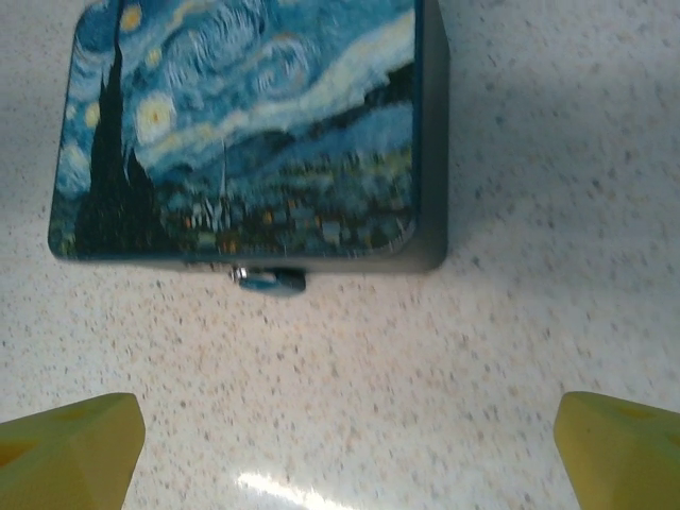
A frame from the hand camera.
**Is pixel <657, 438> less than 200 millimetres out from the lens? Return JSON.**
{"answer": true}

**Pixel <120, 456> — depth (millimetres)? Return JSON.**
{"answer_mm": 87}

**whats closer to the camera pixel <424, 203> or the padlock at <271, 278>
Return JSON.**
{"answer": "pixel <424, 203>"}

**Determine the distance from pixel <120, 456> to the padlock at <271, 278>. Answer in millimetres. Return JSON.**
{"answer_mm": 113}

